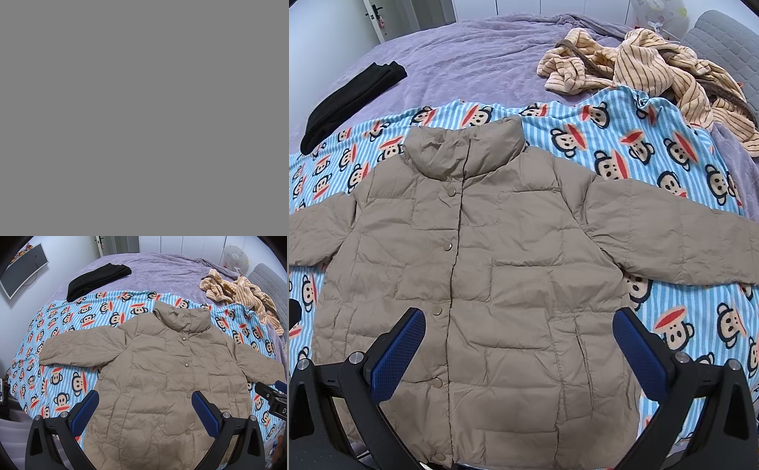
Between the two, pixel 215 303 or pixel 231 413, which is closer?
pixel 231 413

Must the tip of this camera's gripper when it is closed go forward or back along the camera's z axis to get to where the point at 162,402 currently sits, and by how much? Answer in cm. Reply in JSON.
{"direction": "forward", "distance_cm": 13.5}

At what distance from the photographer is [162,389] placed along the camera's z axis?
0.956ft

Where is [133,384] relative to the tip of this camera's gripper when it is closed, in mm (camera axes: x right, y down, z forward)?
(-31, 36, 171)

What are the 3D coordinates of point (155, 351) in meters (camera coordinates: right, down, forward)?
(0.035, -0.025, 0.353)

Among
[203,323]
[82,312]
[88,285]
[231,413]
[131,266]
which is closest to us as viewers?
[231,413]

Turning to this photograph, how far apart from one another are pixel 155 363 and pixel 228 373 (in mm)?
270

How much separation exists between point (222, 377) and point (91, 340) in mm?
476

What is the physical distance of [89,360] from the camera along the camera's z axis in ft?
1.064

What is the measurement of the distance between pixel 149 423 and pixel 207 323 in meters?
0.404

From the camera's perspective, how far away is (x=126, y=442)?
221mm

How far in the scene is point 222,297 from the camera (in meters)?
0.441

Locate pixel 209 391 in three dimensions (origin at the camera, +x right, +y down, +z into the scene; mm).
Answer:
(200, 100, 290)

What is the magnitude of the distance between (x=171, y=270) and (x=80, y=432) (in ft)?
3.245

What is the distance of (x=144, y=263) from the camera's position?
714 millimetres

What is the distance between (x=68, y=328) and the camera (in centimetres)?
42.0

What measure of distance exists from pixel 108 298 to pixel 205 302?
20.35 inches

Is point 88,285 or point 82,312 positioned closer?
point 82,312

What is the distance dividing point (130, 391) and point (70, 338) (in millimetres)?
329

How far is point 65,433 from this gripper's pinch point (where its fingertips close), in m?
0.100

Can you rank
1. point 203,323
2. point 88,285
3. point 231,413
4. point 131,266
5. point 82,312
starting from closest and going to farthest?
point 231,413 → point 203,323 → point 82,312 → point 88,285 → point 131,266

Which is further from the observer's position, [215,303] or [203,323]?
[215,303]

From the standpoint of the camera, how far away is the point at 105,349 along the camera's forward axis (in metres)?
0.343

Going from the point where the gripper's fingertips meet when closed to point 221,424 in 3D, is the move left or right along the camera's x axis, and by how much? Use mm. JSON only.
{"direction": "right", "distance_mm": 54}

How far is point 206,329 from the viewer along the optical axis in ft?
1.261

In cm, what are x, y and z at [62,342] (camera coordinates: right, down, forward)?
(-34.9, -7.0, 37.1)

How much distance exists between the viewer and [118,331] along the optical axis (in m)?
0.370
